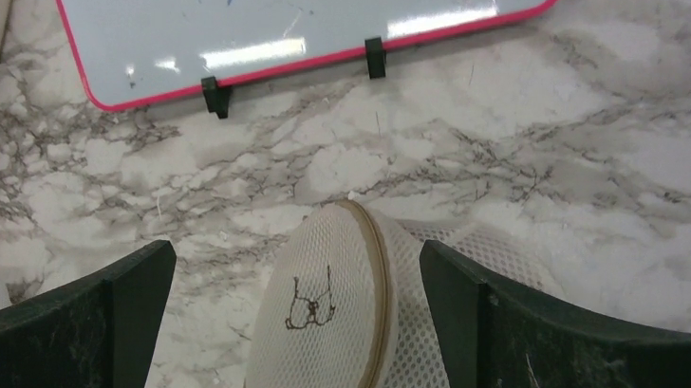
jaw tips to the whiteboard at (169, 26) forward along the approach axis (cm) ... 26.5
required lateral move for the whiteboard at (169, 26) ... left
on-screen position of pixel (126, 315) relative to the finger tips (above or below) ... below
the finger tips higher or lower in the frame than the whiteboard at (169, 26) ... lower
